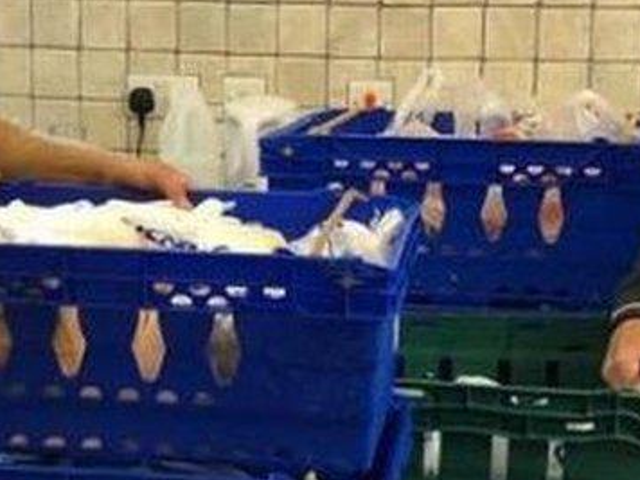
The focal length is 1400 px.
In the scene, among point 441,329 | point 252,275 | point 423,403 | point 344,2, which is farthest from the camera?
point 344,2

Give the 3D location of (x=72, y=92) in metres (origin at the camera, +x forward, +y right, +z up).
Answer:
(2.85, -0.51, 0.30)

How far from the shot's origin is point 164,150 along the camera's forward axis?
9.12 feet

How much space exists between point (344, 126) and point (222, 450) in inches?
37.3

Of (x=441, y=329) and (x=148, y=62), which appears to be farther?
(x=148, y=62)

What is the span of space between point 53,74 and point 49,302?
175 centimetres

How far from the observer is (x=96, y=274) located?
1.17 meters

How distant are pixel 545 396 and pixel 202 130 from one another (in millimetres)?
1339

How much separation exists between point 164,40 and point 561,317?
3.99ft

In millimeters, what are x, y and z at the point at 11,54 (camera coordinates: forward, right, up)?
(2851, -640, 383)

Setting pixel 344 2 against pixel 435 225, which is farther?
pixel 344 2

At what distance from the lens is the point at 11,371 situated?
1208mm

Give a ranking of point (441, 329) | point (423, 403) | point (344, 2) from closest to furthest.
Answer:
point (423, 403) → point (441, 329) → point (344, 2)

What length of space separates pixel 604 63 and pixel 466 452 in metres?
1.30

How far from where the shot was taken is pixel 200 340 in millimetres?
1186

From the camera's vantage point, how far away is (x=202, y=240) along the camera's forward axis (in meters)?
1.26

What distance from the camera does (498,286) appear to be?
1955mm

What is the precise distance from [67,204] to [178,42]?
4.59 feet

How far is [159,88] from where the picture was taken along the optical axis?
9.23 ft

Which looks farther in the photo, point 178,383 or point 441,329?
point 441,329

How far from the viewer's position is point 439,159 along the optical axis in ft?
6.20

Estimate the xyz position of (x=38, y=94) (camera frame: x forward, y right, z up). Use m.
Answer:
(2.87, -0.59, 0.30)

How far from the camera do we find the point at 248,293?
3.81 feet
